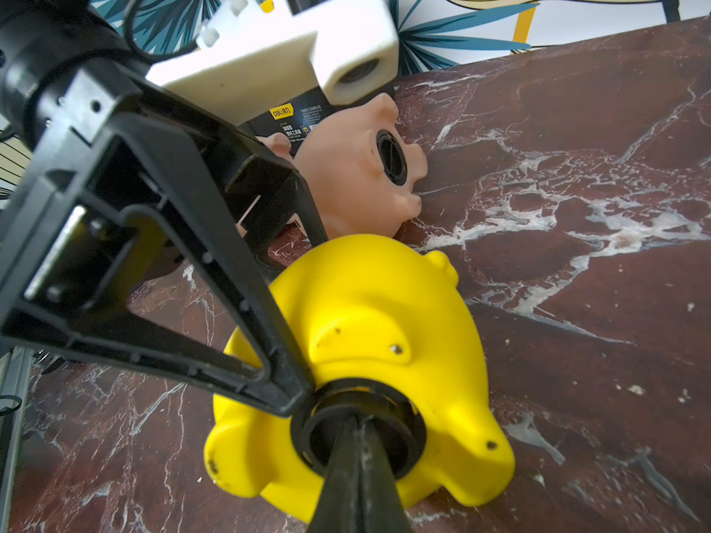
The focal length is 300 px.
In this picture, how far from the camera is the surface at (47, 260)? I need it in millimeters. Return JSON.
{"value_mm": 70}
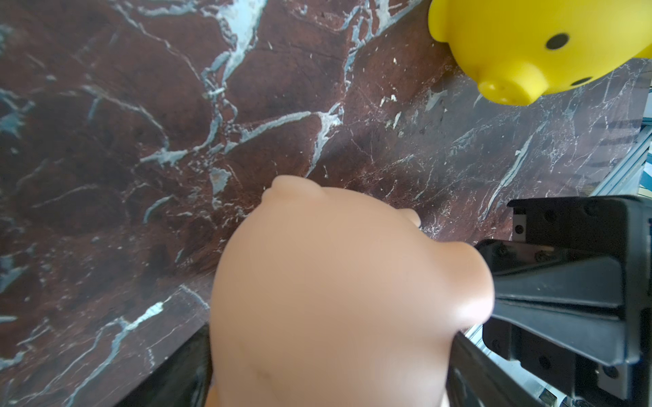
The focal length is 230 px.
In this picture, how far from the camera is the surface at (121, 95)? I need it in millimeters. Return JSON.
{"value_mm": 99}
